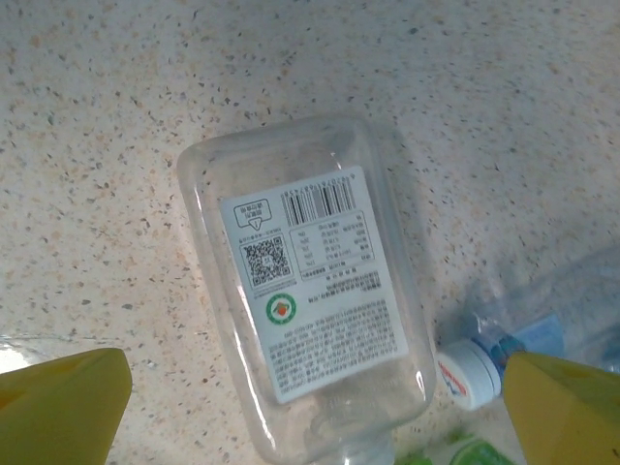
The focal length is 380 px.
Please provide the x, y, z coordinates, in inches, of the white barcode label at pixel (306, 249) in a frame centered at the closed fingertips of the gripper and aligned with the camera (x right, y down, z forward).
(-0.1, -1.1, 2.3)

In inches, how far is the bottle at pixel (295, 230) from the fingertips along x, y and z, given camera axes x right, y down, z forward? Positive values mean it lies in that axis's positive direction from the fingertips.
(-0.3, -1.4, 2.2)

